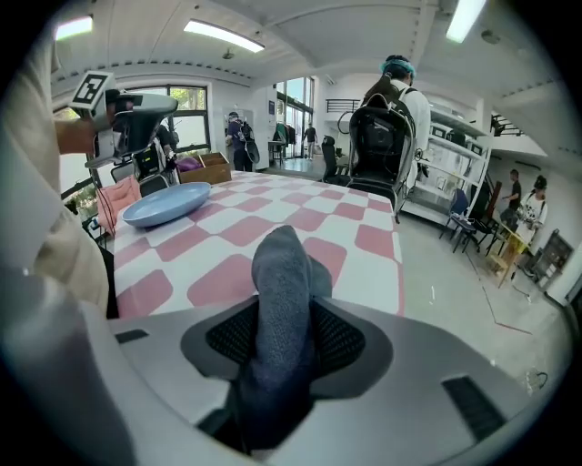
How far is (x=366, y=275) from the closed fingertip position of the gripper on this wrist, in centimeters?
10.8

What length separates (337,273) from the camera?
15.3 cm

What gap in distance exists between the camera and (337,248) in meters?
0.189

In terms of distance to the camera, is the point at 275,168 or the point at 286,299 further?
the point at 275,168

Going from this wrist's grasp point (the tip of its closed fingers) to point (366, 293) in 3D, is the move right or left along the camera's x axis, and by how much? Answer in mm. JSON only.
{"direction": "right", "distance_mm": 91}

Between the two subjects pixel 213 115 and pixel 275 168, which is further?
pixel 275 168

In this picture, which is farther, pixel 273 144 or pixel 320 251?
pixel 273 144

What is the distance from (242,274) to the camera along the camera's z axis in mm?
148

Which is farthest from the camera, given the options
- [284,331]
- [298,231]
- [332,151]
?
[332,151]

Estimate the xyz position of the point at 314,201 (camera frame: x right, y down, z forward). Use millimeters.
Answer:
(64, -70, 337)

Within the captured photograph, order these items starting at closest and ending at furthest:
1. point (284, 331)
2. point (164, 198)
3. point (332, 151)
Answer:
point (284, 331), point (164, 198), point (332, 151)

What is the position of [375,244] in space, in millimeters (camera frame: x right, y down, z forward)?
(137, 23, 196)

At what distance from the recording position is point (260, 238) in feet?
0.678

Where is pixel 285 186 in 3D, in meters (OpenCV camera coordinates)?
(-0.010, -0.146, 0.446)

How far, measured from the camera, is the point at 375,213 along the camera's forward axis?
289mm

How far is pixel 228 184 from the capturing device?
0.476m

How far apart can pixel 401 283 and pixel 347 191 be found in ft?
1.133

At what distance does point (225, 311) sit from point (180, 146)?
3822 millimetres

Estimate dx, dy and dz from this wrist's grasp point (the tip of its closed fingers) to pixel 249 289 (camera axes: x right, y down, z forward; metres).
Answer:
(-0.034, 0.009, 0.026)

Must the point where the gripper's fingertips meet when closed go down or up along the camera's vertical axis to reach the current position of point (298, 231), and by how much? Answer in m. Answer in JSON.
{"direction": "up", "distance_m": 0.050}

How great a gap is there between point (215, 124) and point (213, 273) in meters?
3.687

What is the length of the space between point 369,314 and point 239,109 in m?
3.847

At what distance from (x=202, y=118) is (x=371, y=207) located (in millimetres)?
4070

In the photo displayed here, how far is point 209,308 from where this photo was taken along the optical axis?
7.2 cm

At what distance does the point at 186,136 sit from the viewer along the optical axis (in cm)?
234.3

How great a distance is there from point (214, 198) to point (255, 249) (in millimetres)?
262

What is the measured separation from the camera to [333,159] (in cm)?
222.0
